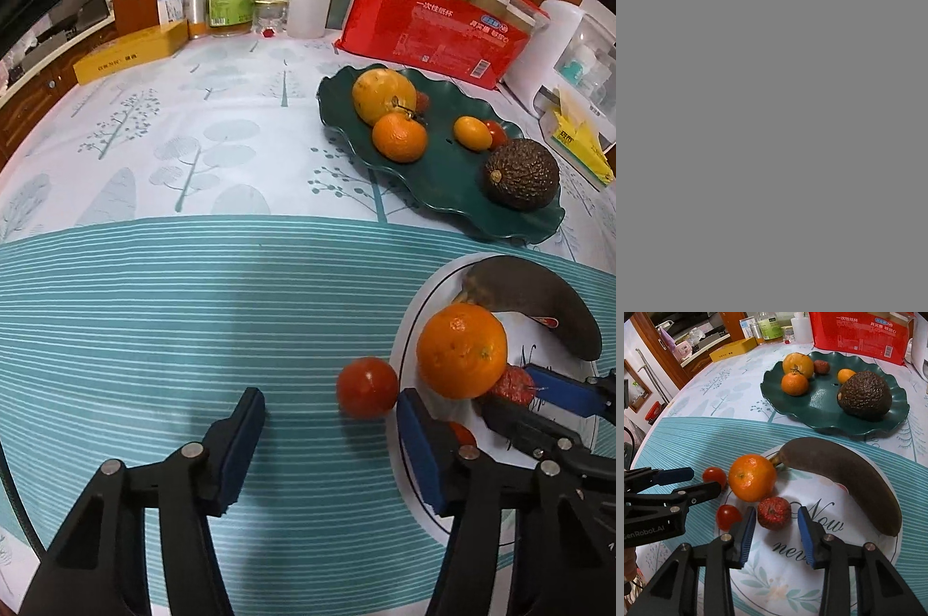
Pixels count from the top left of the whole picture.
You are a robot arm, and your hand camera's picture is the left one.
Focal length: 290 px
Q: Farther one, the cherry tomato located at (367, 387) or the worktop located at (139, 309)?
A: the worktop
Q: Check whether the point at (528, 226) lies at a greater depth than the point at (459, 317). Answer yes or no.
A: yes
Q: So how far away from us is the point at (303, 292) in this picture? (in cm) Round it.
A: 15 cm
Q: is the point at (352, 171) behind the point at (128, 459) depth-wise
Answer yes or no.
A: yes
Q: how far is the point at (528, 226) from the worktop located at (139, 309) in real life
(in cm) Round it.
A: 27 cm
